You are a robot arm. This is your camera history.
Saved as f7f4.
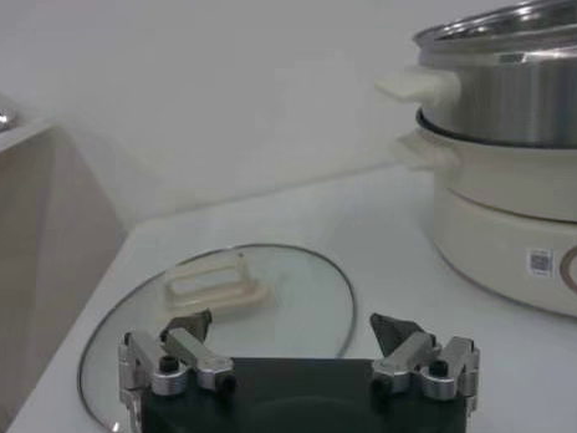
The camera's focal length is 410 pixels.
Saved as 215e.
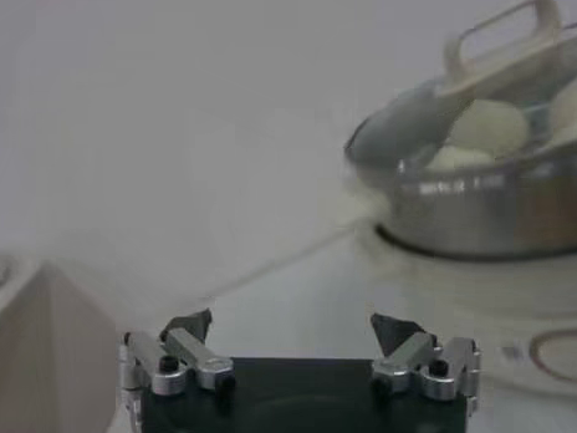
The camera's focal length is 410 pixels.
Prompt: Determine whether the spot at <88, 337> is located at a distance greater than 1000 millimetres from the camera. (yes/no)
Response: no

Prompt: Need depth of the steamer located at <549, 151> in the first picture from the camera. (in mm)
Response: 268 millimetres

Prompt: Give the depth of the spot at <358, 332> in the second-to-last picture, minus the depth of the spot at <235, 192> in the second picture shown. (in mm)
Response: -305 millimetres

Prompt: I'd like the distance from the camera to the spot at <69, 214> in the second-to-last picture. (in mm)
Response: 719 millimetres

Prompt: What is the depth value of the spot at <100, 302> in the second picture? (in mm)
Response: 716 millimetres

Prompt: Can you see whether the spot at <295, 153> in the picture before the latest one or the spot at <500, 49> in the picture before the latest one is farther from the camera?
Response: the spot at <295, 153> in the picture before the latest one

